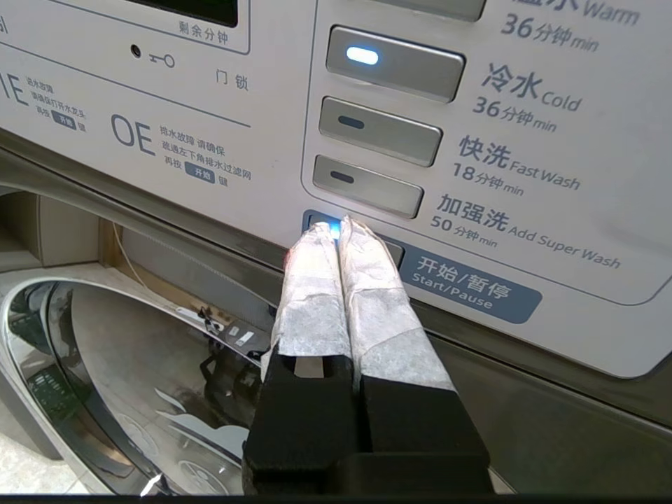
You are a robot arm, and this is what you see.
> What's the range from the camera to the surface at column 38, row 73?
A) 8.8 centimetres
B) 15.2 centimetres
B
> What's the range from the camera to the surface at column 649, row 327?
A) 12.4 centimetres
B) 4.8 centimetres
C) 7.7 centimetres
A
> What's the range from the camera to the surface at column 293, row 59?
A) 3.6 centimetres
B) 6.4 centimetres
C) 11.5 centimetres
C
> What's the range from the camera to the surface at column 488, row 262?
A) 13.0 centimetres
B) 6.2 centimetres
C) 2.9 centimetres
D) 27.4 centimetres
A
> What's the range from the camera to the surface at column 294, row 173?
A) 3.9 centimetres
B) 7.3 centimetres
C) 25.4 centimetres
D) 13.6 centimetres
D
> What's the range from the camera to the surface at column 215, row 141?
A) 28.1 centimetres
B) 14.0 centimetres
B
